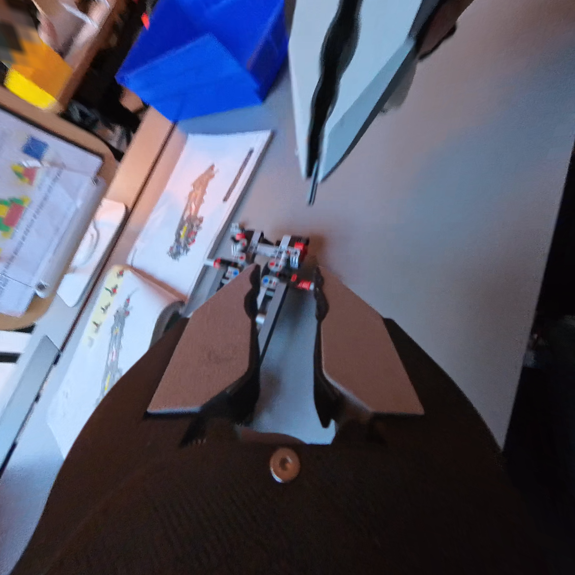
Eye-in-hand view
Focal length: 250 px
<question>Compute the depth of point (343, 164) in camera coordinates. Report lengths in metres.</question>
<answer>about 0.268 metres</answer>
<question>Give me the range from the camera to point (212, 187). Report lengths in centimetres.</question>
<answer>about 36.6 centimetres</answer>
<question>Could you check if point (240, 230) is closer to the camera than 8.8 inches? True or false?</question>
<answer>false</answer>
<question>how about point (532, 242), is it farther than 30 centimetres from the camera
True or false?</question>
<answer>false</answer>
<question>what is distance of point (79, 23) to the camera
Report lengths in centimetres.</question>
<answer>about 139.0 centimetres</answer>
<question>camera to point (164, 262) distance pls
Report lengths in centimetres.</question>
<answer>about 36.4 centimetres</answer>
